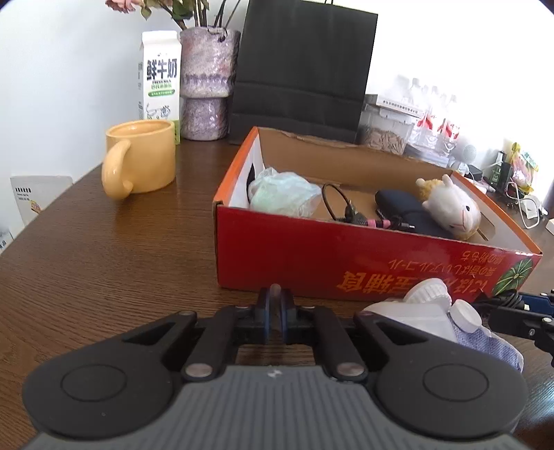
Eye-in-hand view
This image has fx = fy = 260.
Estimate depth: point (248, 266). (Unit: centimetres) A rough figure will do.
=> Approximately 17 cm.
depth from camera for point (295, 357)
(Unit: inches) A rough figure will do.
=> Approximately 6 in.
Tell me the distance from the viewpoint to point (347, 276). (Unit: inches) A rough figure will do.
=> Depth: 7 in.
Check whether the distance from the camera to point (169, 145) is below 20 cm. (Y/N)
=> N.
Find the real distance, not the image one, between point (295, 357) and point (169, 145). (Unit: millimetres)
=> Around 276 mm, point to point.
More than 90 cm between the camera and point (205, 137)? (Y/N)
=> N.
